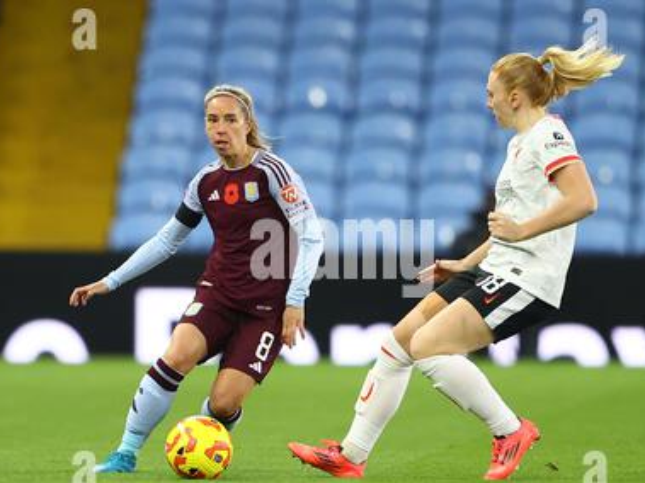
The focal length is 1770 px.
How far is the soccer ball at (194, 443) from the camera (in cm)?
755.5
